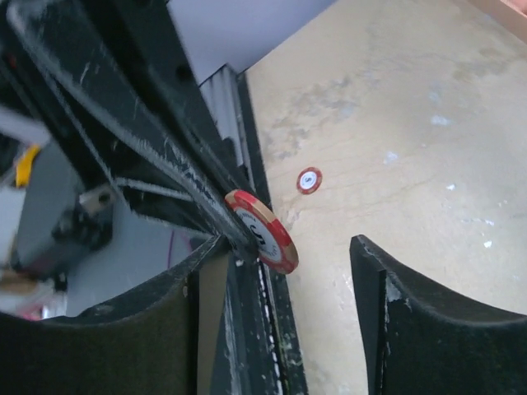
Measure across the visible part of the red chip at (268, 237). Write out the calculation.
True size: about 3.8 cm
Edge pixels: (240, 189), (290, 272)
Size in pixels = sqrt((290 - 240)^2 + (272 - 189)^2) = 97 px
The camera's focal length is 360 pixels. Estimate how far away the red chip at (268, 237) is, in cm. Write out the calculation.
Distance from the camera = focal length * true size / size in pixels = 360 * 3.8 / 97 = 14.1 cm
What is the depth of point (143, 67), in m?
0.145
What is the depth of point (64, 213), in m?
0.673
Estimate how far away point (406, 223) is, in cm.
39.4
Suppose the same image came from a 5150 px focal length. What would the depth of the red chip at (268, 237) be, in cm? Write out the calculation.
Distance from the camera = focal length * true size / size in pixels = 5150 * 3.8 / 97 = 201.8 cm
